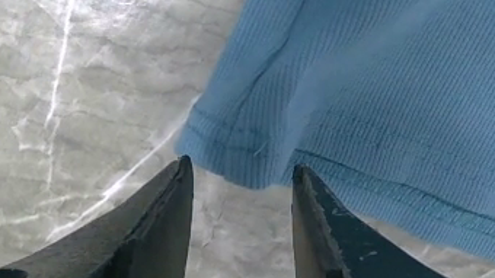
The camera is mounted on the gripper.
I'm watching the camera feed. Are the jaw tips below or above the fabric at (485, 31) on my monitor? below
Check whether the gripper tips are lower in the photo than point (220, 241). no
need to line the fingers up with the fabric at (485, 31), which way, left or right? right
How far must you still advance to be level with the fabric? 5.1 centimetres
